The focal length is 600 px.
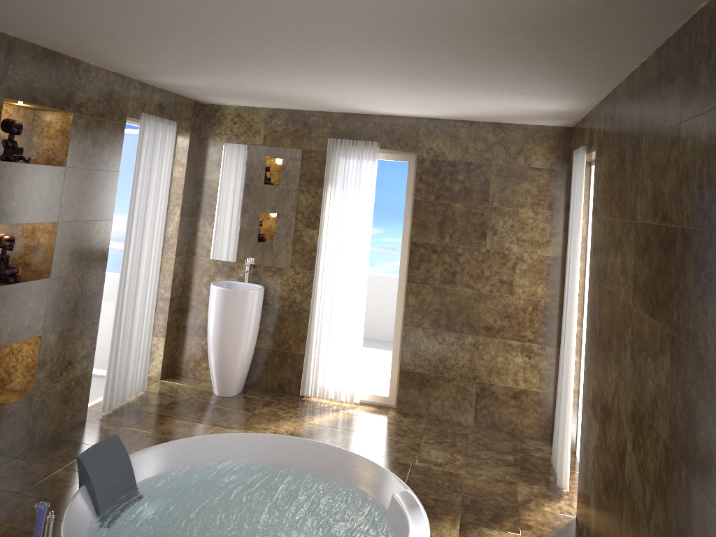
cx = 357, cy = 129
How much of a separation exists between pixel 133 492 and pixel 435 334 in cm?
259

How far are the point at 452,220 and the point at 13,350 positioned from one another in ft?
10.9

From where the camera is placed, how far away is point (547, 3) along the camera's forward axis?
6.77ft

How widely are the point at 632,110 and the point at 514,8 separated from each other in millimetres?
1089

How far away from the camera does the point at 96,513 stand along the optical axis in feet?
9.89

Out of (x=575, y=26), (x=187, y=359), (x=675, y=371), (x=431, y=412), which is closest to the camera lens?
(x=675, y=371)

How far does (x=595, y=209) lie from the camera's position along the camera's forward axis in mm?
3680

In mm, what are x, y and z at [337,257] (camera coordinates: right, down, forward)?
(-180, 1121, 5285)

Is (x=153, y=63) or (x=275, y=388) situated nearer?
(x=153, y=63)

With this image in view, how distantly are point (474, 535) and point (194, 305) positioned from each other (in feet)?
10.3

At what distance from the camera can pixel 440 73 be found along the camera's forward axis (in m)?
3.37

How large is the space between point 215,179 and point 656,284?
417cm

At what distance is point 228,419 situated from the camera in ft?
15.0

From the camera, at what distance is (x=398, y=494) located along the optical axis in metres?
3.25

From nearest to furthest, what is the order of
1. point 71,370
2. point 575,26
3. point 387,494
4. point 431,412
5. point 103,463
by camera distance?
point 575,26, point 103,463, point 387,494, point 71,370, point 431,412

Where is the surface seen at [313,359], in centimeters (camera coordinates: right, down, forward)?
(-38, 198, 520)

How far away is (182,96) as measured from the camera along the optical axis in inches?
211

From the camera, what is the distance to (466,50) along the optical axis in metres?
2.82

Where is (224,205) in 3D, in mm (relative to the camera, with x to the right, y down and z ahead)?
(-1230, 699, 5581)

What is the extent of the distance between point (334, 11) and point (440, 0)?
462 millimetres

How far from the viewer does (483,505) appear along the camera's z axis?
3.64 m

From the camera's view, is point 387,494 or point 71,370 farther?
point 71,370

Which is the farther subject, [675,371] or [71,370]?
[71,370]
